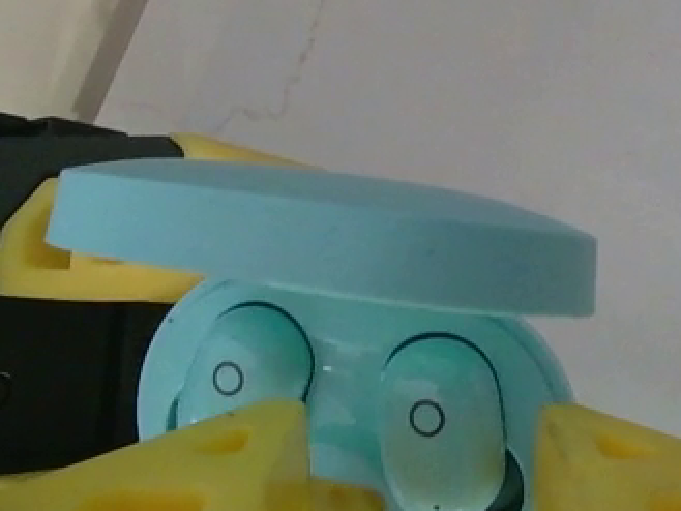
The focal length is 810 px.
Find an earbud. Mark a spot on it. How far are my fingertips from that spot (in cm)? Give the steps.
Where the fingertips would meet: pixel (421, 440), depth: about 9.4 cm
Earbud: pixel (443, 433), depth: about 9.1 cm
Ahead = object depth - fingertip depth = 9.1 - 9.4 = -0.3 cm
Right of the fingertips: about 0.2 cm
Down from the fingertips: about -0.2 cm
Straight-line distance = sqrt(ahead^2 + right^2 + down^2) = sqrt((-0.3)^2 + 0.2^2 + (-0.2)^2) = 0.4 cm
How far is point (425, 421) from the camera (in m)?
0.091
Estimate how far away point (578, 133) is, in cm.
40.8
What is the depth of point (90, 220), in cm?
7.7
